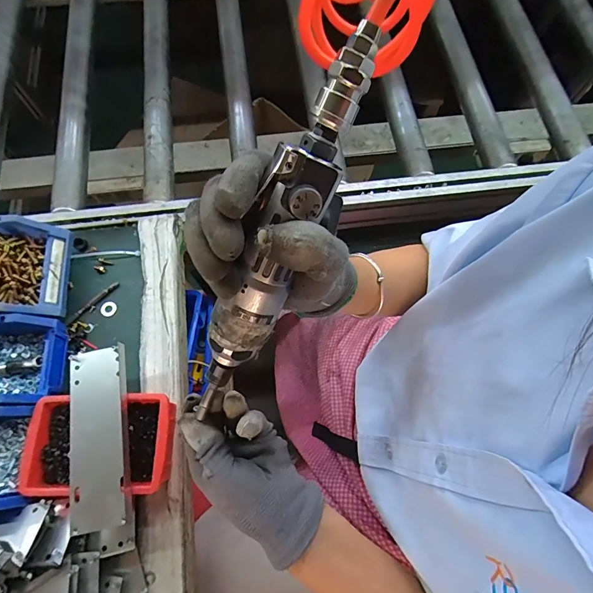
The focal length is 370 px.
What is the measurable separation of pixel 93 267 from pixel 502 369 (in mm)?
512

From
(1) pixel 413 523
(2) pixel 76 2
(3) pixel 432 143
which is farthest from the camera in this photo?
(3) pixel 432 143

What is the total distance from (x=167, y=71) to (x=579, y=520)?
856 millimetres

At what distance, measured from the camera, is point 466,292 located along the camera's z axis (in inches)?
11.05

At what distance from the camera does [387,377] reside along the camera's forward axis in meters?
0.382

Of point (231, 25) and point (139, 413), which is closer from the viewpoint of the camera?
point (139, 413)

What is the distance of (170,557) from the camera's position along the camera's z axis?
0.401 meters

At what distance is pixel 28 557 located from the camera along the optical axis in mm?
361

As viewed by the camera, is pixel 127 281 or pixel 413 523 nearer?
pixel 413 523

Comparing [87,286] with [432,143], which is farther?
[432,143]

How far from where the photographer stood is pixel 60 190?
2.035ft

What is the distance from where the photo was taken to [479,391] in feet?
0.812

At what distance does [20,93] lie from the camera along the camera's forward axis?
4.692 ft

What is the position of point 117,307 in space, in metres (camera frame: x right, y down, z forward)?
(-0.242, 0.015, 0.501)

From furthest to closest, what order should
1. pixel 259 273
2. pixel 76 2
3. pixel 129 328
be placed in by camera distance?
pixel 76 2 > pixel 129 328 > pixel 259 273

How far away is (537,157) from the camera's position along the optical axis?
2.989 ft

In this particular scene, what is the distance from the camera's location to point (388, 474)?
0.340 m

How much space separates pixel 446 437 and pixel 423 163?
1.668ft

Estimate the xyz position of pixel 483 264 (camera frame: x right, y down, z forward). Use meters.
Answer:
(0.135, -0.023, 0.265)

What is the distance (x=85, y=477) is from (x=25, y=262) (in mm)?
273

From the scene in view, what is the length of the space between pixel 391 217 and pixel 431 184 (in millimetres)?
81

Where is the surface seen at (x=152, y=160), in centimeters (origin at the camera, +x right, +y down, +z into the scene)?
(-24.8, -23.5, 63.5)

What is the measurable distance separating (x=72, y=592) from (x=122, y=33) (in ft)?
3.757
